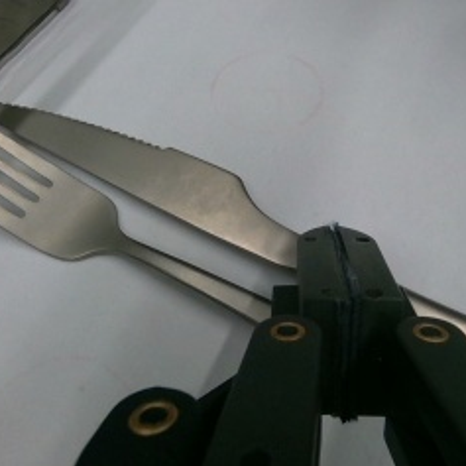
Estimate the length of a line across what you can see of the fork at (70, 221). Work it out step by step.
Physical size ~ 2.3 cm
Edge pixels: (50, 255), (92, 188)
Apparent size = sqrt((92 - 50)**2 + (255 - 188)**2) = 79 px
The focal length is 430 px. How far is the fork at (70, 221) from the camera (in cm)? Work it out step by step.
Distance = focal length * physical size / apparent size = 430 * 2.3 / 79 = 12.5 cm
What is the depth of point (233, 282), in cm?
11.8
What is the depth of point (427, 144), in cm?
14.1
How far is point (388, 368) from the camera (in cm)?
7.5
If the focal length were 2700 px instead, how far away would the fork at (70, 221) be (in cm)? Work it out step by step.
Distance = focal length * physical size / apparent size = 2700 * 2.3 / 79 = 78.6 cm
